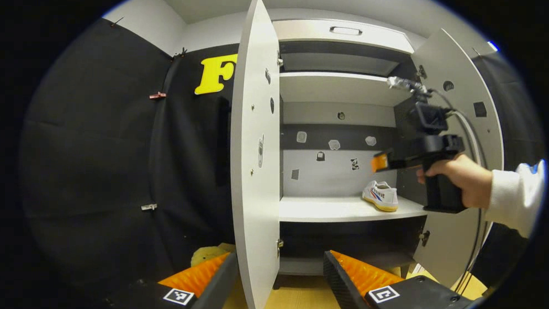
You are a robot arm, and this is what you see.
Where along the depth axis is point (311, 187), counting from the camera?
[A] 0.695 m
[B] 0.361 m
[A]
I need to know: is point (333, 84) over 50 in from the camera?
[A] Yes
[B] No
[B]
